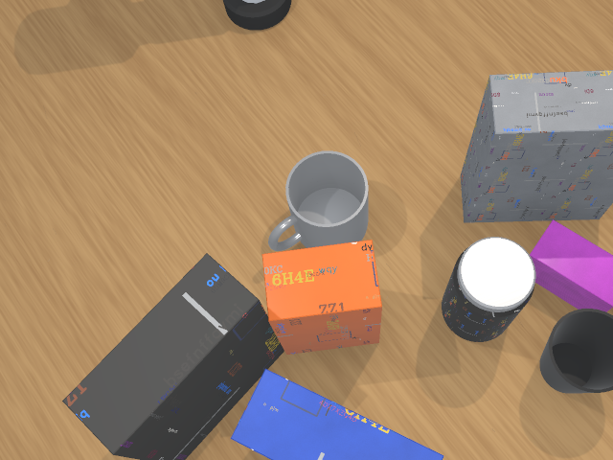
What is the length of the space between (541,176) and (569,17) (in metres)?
0.31

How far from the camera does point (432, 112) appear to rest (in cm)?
89.9

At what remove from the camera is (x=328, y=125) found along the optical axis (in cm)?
90.4

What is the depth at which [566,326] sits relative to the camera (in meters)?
0.74

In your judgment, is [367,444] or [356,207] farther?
[356,207]

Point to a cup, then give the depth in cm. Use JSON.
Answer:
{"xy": [579, 353], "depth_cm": 78.7}

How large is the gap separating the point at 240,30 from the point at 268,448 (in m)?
0.56

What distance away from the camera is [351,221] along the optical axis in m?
0.77

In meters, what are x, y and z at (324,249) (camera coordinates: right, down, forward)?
(0.016, 0.018, 0.678)

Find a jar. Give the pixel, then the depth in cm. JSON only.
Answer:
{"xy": [488, 288], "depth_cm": 67.6}

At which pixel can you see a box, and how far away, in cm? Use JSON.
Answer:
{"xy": [324, 296], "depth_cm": 66.3}

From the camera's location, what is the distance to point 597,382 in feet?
2.44

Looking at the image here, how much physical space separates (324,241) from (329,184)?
0.296ft

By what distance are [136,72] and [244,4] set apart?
16.1 cm

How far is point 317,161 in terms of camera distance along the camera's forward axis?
0.80 metres

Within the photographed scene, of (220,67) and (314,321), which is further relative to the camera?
(220,67)

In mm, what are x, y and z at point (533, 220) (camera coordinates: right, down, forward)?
(255, -10, 842)

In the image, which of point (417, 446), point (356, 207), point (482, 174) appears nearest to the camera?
point (417, 446)

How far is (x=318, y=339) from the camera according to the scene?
29.81 inches

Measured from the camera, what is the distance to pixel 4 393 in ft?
2.70
